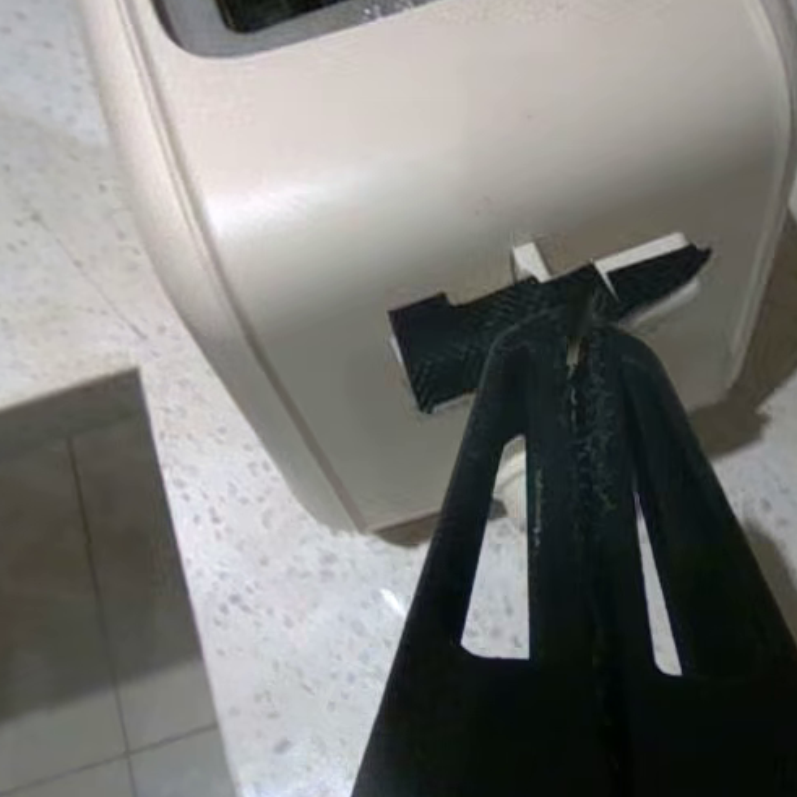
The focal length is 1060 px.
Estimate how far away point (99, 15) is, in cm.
19.7
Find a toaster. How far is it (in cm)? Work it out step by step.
Position in the image: (422, 122)
Edge pixels: (123, 193), (793, 21)
Apparent size = √((793 - 123)² + (193 - 21)²) = 692 px
Actual size ≈ 12.4 cm
Distance = focal length × actual size / apparent size = 1060 × 12.4 / 692 = 19.0 cm
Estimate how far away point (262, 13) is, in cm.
20.5
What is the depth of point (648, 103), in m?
0.18
